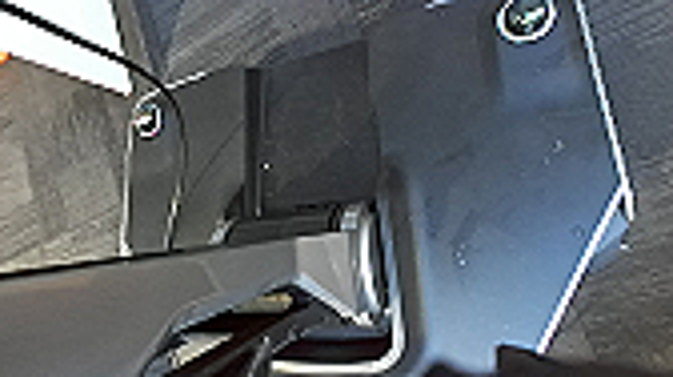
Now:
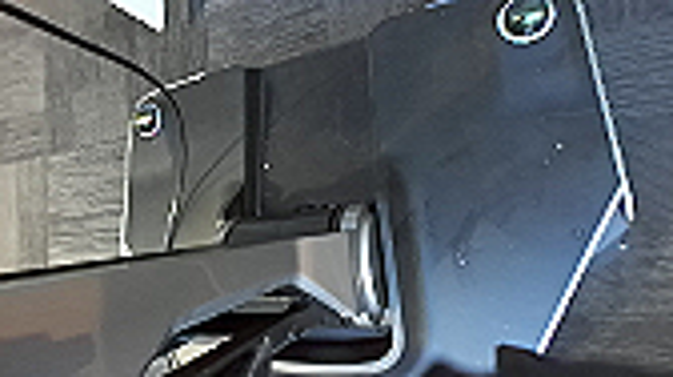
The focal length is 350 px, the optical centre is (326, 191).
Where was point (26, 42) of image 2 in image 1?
[4, 141]
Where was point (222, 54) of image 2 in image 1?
hidden
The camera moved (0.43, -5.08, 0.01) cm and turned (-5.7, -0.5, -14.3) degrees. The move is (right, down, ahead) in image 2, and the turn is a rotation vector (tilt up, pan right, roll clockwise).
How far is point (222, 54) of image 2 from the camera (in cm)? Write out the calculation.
Same point in image 1: hidden, so can't triangulate
Depth by eye ~ 84.2 cm
